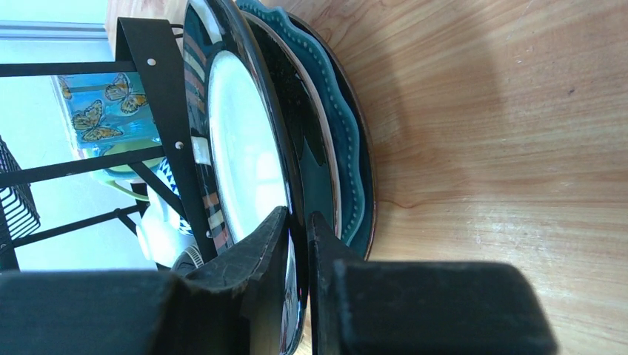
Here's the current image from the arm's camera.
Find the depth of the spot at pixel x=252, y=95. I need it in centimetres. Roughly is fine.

Maybe 21 cm.

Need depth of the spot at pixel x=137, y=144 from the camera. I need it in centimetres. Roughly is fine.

Around 37 cm.

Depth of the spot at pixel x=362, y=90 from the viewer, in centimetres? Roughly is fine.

19 cm.

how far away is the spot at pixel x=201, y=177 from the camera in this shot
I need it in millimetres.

It's about 300 mm away.

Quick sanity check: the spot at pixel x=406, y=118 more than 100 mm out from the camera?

yep

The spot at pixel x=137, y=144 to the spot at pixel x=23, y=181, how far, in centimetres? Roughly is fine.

12 cm

